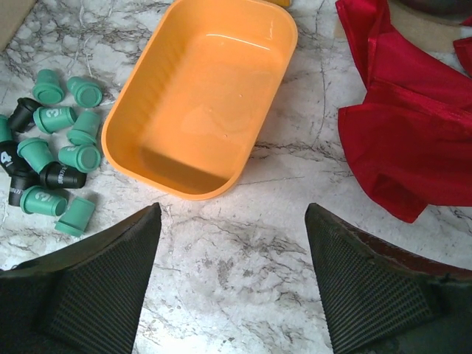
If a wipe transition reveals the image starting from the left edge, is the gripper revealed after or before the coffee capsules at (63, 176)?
After
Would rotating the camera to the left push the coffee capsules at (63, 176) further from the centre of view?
No
